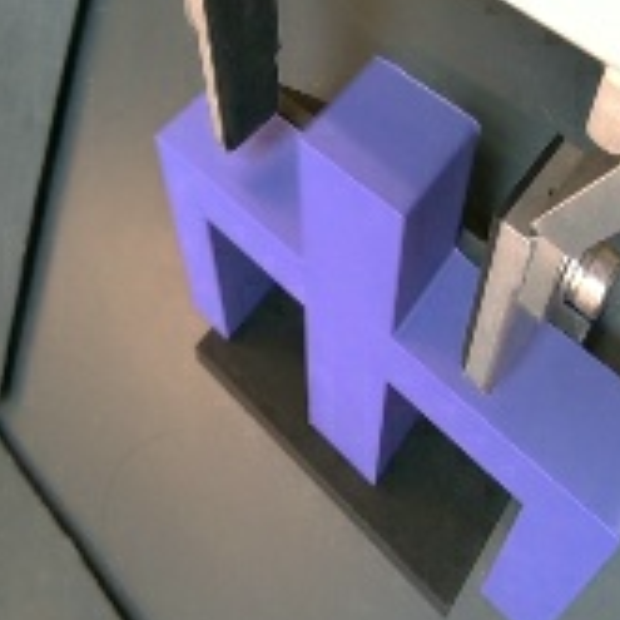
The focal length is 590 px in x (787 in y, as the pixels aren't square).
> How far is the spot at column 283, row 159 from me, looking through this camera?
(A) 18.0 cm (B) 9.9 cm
(A)
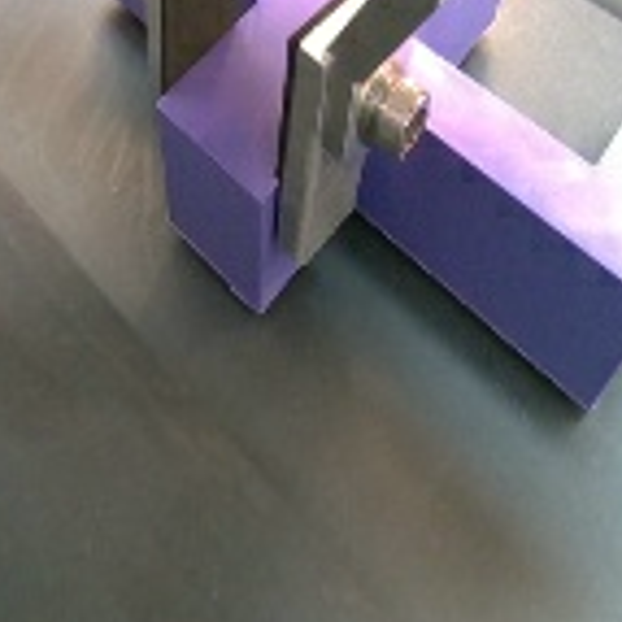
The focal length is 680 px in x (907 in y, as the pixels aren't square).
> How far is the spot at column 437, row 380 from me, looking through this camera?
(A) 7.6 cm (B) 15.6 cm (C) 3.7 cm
(B)
